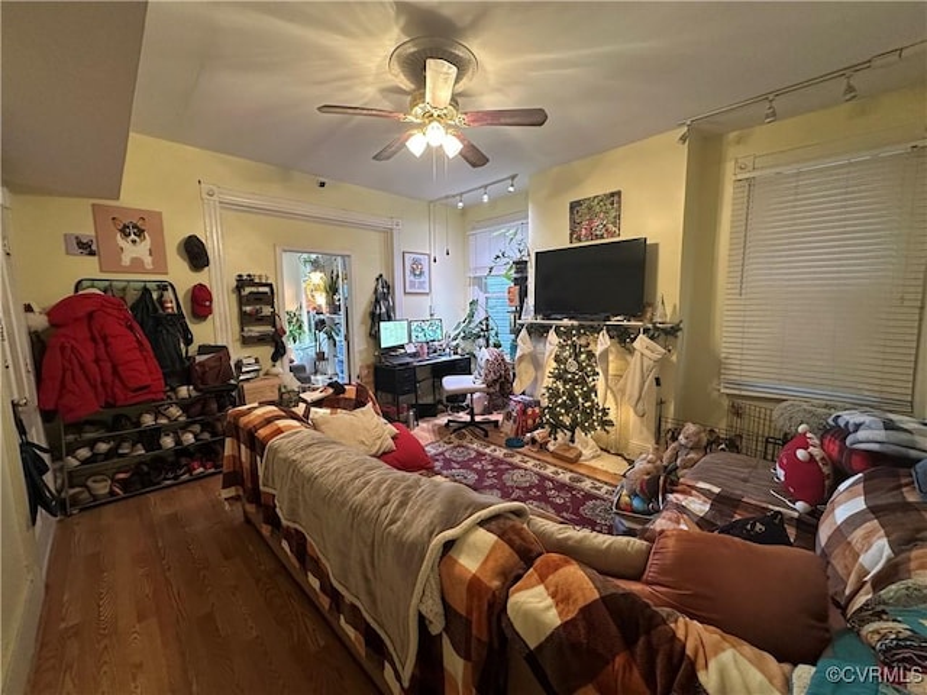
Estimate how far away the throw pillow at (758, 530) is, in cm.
127.8
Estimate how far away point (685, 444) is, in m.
2.47
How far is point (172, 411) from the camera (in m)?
2.90
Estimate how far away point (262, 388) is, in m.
3.36
